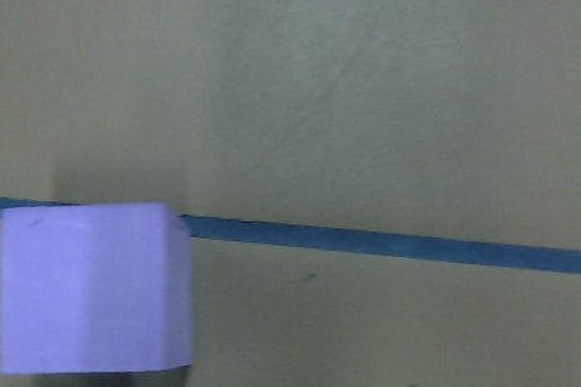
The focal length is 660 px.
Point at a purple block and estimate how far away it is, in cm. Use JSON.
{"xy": [93, 274], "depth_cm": 23.3}
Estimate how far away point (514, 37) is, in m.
0.291
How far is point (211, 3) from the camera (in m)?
0.300
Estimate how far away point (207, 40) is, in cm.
29.9
